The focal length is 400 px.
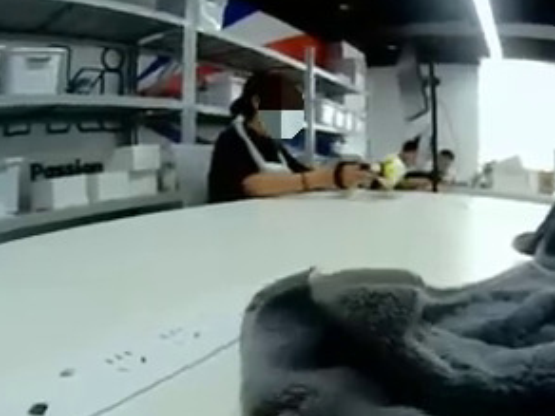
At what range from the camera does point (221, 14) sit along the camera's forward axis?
106.04 inches

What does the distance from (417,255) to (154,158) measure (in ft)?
6.823

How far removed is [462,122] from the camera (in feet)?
18.492

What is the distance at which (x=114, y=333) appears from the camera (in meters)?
0.239

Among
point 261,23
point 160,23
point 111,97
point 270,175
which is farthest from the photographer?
point 261,23

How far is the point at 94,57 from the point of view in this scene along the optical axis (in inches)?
98.37

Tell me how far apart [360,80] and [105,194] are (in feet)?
13.235

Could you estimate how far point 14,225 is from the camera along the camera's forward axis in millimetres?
1562

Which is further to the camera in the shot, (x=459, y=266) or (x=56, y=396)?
(x=459, y=266)

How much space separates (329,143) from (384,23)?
6.419 feet

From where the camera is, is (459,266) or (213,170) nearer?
(459,266)

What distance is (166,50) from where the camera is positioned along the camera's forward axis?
2.925 m

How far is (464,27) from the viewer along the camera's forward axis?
482.7cm

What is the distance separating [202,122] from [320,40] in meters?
2.741

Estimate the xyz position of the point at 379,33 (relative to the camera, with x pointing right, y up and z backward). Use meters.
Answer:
(1.433, 2.623, -5.413)

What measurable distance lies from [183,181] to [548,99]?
5571 mm

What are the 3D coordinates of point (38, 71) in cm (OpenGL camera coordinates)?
(-111.3, 70.8, -160.5)

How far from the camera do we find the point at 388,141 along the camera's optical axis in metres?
5.745

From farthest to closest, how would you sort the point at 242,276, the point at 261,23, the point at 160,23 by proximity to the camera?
the point at 261,23
the point at 160,23
the point at 242,276

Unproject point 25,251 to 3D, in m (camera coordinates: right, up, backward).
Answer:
(-0.401, -0.050, -0.552)

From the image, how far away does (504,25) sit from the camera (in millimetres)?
4532

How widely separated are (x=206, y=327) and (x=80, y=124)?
2.631 metres
